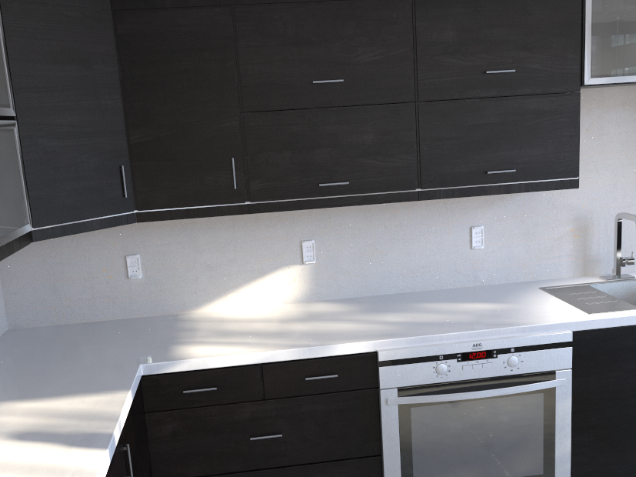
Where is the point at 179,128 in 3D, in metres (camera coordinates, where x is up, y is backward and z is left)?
(0.43, -2.73, 0.55)

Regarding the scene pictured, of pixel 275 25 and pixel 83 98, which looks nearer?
pixel 83 98

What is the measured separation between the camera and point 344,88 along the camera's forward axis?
2784 millimetres

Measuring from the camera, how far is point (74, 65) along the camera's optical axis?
2.51 m

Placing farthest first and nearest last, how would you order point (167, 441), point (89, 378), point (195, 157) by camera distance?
point (195, 157) > point (167, 441) > point (89, 378)

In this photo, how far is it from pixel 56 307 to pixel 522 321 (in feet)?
6.73

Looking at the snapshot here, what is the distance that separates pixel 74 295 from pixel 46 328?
0.63 ft

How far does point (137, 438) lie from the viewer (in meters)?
2.35

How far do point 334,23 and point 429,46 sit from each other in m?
0.40

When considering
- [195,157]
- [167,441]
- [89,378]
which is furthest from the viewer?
[195,157]

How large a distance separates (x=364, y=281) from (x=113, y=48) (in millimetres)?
1513

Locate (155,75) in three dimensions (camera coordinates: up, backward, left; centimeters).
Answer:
(63, -268, 63)

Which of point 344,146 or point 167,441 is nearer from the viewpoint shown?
point 167,441

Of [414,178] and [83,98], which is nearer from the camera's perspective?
[83,98]

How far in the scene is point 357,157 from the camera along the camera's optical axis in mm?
2835

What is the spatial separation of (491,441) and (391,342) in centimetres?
60

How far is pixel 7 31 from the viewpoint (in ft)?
7.59

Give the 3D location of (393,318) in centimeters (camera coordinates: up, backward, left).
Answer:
(-34, -288, -32)

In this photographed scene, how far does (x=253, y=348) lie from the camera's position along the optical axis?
262 centimetres

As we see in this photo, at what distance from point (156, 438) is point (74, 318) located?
2.78 feet

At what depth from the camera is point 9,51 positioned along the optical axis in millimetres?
2322

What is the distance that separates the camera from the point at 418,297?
320cm

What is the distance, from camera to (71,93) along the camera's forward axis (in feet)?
8.23
